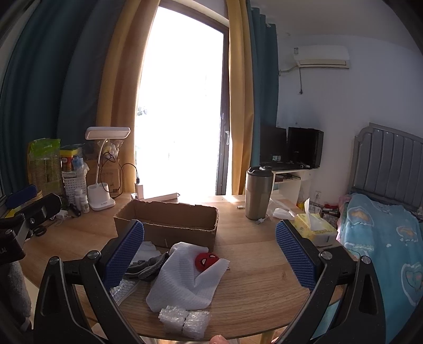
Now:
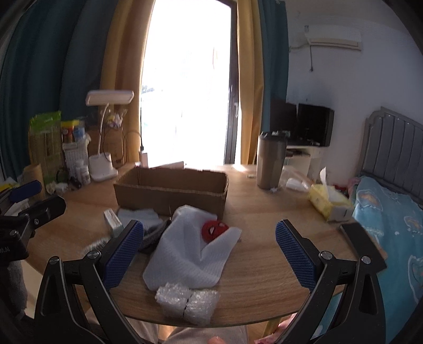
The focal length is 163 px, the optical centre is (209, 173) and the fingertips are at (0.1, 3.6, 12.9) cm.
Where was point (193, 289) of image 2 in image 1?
[189, 310]
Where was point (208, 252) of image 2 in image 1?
[201, 279]
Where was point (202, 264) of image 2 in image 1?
[196, 290]
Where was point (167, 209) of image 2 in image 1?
[164, 241]
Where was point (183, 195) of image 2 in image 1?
[177, 230]
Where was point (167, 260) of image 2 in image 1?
[166, 287]
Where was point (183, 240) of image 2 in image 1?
[179, 271]
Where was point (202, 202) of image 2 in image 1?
[195, 236]
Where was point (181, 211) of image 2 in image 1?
[176, 247]
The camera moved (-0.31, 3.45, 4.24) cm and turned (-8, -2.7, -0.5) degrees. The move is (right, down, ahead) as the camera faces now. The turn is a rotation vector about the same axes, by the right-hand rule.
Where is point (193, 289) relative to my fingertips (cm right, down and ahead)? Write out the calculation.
In image 1: (189, 310)
Lens distortion: too large to triangulate
Estimated depth ≈ 17.8 cm
Right of the camera ≈ -2.1 cm
Down from the camera ≈ 15.6 cm
Offset = (right, down, depth) − fingertips = (-2.1, 15.6, 17.8) − (0.1, 3.6, 12.9) = (-2.2, 12.0, 4.9) cm
If I closed now, would that point be between the fingertips? no
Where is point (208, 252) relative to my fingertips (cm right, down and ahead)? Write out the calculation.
In image 1: (201, 279)
Lens distortion: too large to triangulate
Estimated depth ≈ 23.5 cm
Right of the camera ≈ 0.0 cm
Down from the camera ≈ 12.4 cm
Offset = (right, down, depth) − fingertips = (0.0, 12.4, 23.5) − (0.1, 3.6, 12.9) = (-0.1, 8.8, 10.6) cm
If I closed now, would that point be between the fingertips? no
